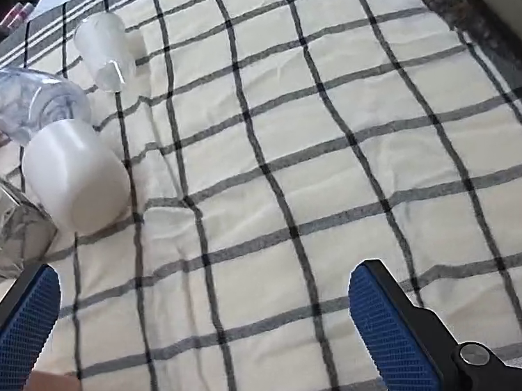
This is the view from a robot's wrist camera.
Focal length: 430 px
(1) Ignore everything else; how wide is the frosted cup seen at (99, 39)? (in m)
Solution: 0.043 m
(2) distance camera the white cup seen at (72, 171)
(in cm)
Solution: 28.9 cm
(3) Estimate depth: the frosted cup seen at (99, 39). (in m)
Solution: 0.379 m
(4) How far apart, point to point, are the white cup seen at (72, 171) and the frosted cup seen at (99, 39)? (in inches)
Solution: 5.8 in
